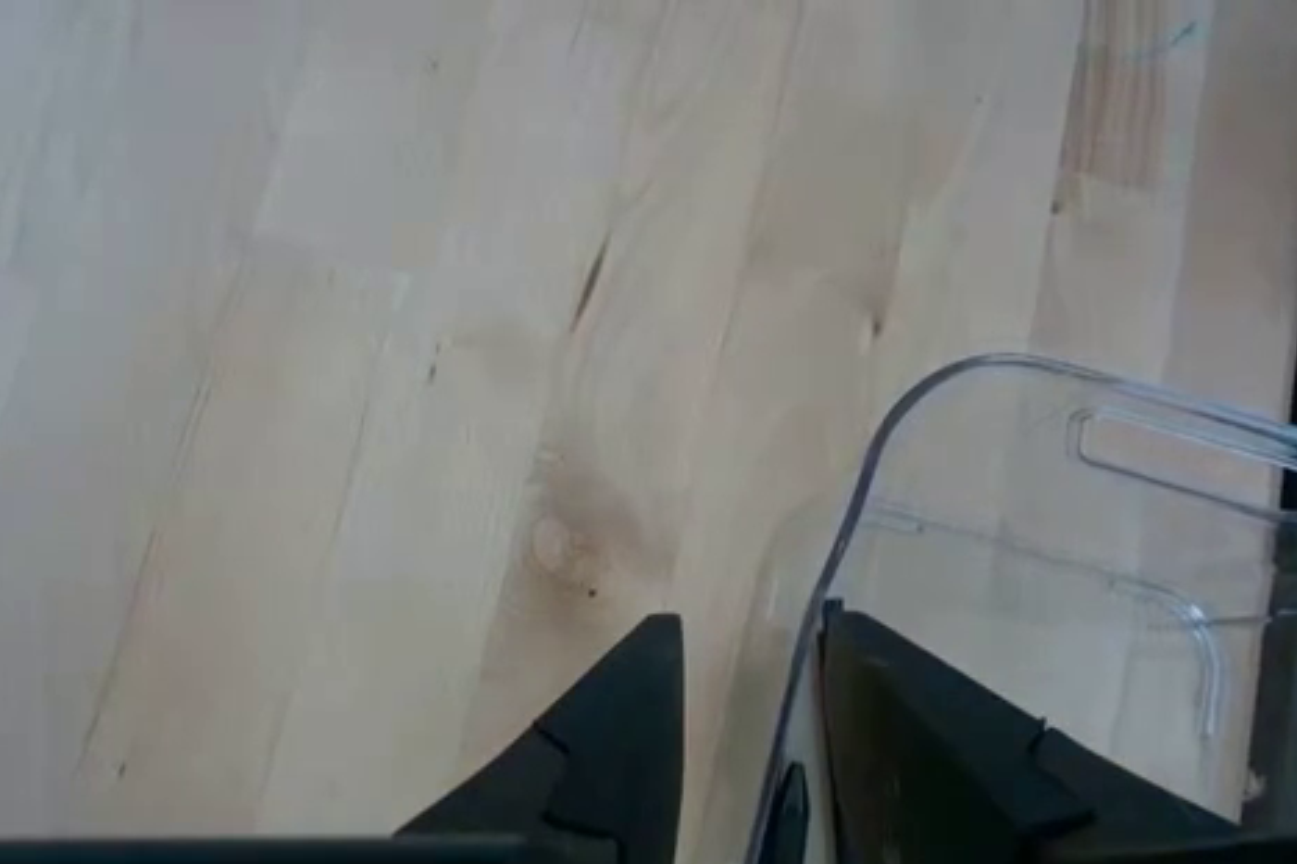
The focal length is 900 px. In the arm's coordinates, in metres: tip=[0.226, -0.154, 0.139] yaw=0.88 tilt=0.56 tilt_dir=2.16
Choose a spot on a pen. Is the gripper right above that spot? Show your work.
Pen: at (784, 851)
Where the gripper would land: (610, 672)
Offset right in the picture ≈ 0.049 m
Offset up in the picture ≈ -0.050 m
Picture right, in the arm's axes = (cos(yaw), sin(yaw)) = (cos(0.88), sin(0.88)) = (0.637, 0.771)
Picture up, in the arm's axes = (-sin(yaw), cos(yaw)) = (-0.771, 0.637)
Move = offset right × picture right + offset up × picture up = 0.049 × (0.637, 0.771) + (-0.050) × (-0.771, 0.637) = (0.070, 0.006) m
New position = tip + move = (0.226, -0.154) + (0.070, 0.006) = (0.296, -0.148) m
Distance to move = √(0.070² + 0.006²) = 0.070 m
Lined up (within 0.02 m)? 0.070 ≥ 0.02, so no
